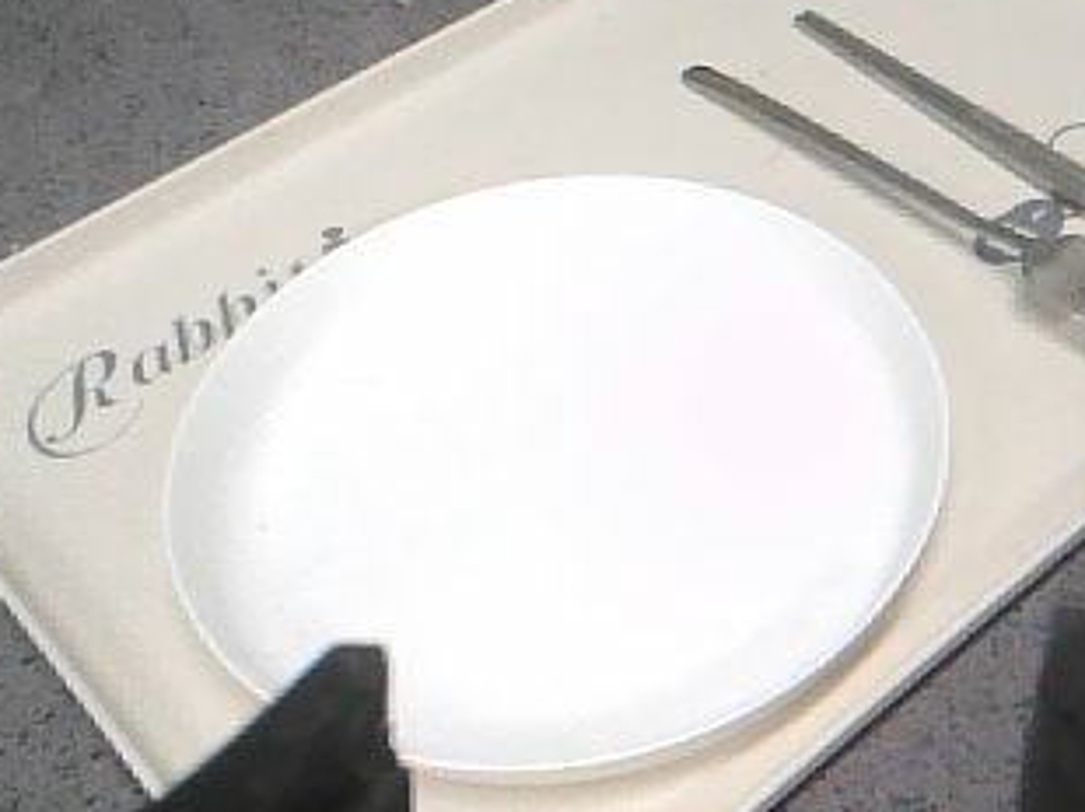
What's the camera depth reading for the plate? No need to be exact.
419 mm

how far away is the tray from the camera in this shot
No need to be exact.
450 mm

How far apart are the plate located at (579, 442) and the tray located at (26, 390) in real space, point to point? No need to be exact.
151 mm

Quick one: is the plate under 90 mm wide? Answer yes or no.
no

